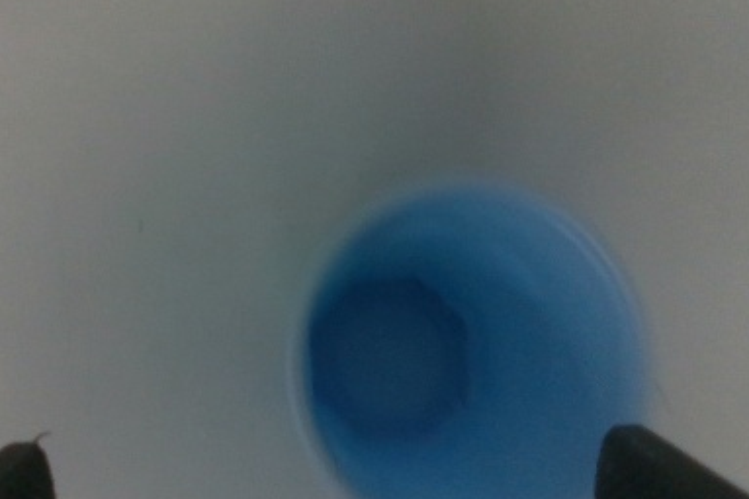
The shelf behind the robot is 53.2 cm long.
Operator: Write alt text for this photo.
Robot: A blurry view from above of a blue cup on a plain pale surface, with dark gripper tips at the lower corners.
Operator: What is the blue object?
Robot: The blue object appears to be a cup.
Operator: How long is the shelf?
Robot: The shelf is 53.2 cm long.
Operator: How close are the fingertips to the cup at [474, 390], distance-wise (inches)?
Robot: roughly 5.2 in
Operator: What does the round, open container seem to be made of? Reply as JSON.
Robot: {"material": "plastic"}
